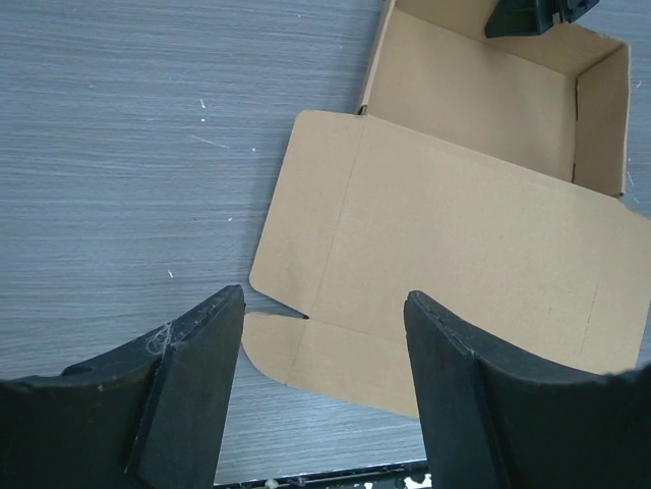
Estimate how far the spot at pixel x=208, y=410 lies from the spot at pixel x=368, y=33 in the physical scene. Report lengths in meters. 0.44 m
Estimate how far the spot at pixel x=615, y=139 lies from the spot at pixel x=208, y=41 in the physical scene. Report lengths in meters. 0.43 m
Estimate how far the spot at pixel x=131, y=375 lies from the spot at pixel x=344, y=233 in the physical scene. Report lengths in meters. 0.28 m
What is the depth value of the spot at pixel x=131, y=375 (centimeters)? 7 cm
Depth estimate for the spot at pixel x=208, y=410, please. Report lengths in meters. 0.11 m
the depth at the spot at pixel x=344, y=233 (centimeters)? 34 cm
